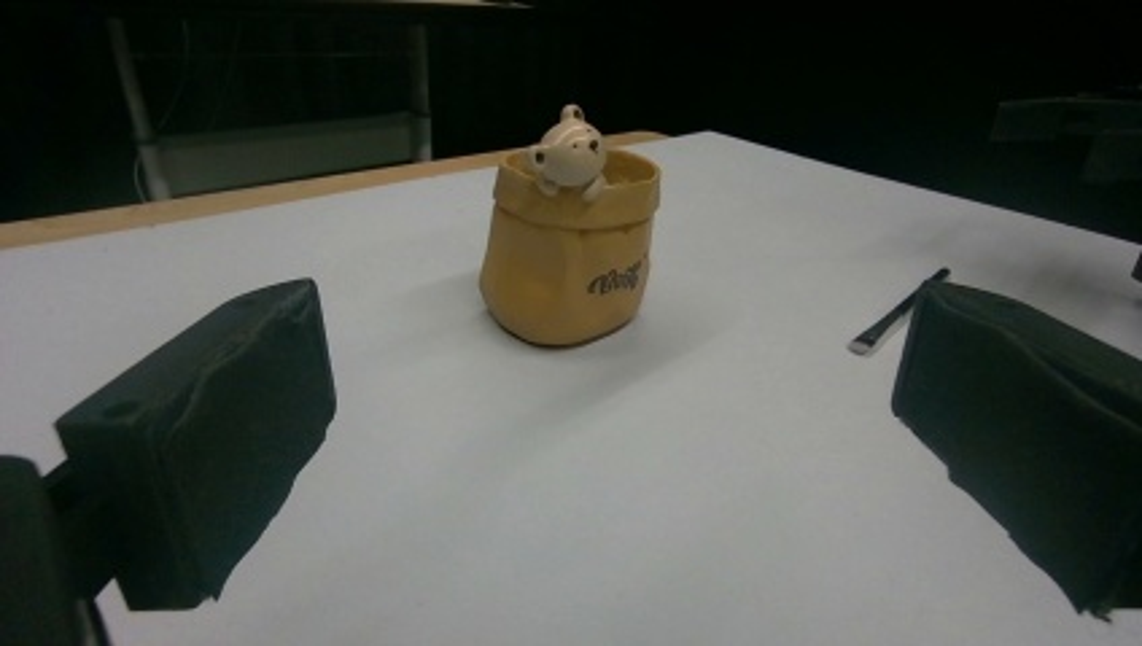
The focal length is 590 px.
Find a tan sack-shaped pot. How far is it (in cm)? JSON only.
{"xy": [564, 273], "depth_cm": 25.8}
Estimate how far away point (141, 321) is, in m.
0.27
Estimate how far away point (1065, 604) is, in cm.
17.9
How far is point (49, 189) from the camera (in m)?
1.48
